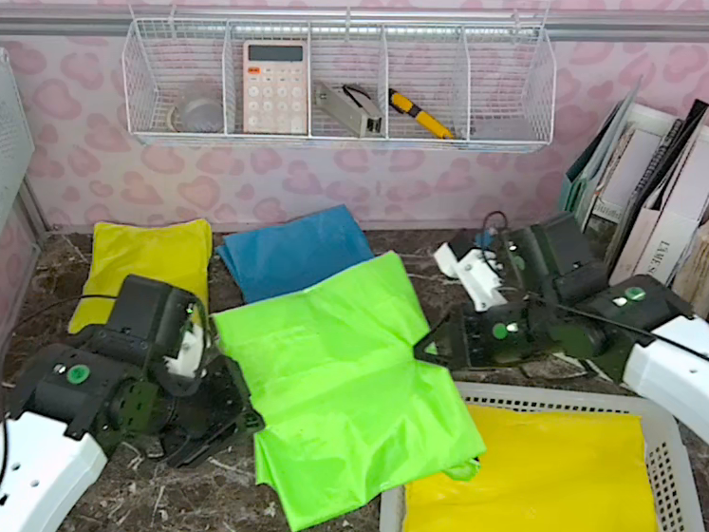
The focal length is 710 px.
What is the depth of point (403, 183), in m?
1.211
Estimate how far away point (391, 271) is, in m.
0.819
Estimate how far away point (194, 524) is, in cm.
90.5
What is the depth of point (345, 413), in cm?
74.9
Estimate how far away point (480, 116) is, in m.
1.030
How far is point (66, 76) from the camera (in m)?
1.056
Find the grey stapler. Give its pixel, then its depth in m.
(360, 114), 0.908 m
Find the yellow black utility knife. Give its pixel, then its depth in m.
(401, 101), 1.011 m
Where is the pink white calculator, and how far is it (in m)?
(274, 68), 0.966 m
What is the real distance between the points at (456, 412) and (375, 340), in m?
0.117
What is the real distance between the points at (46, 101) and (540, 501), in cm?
91.1
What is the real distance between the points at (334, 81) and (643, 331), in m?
0.630
